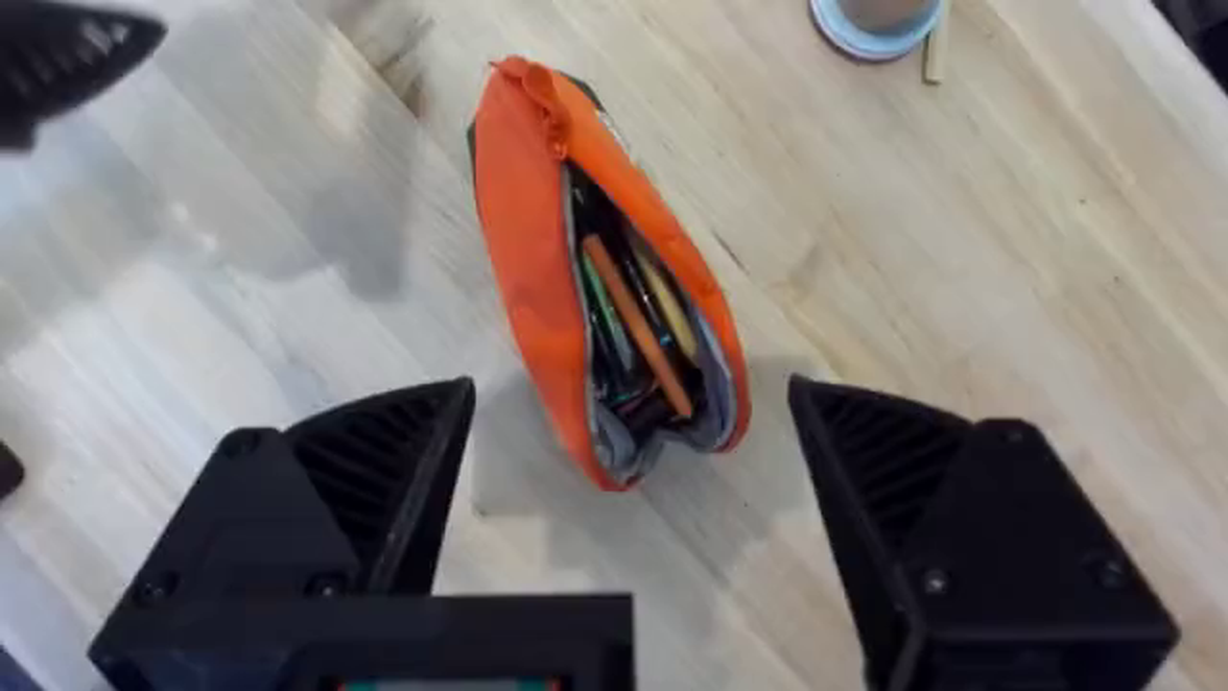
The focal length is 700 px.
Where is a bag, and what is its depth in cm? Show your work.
Pixel: (547, 288)
Endpoints: (504, 59), (672, 437)
Apparent size = √((672 - 504)² + (437 - 59)²) = 414 px
Real size ≈ 21.3 cm
Distance = focal length · real size / apparent size = 700 · 21.3 / 414 = 36.0 cm
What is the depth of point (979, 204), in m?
0.43
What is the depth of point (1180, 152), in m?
0.45
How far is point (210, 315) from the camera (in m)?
0.39
